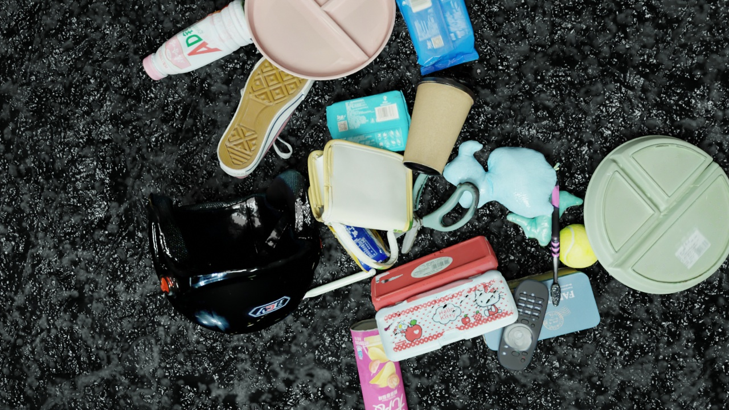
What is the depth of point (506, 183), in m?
0.767
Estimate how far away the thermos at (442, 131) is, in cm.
77.2
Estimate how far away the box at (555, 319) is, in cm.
79.4
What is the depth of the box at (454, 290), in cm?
78.0
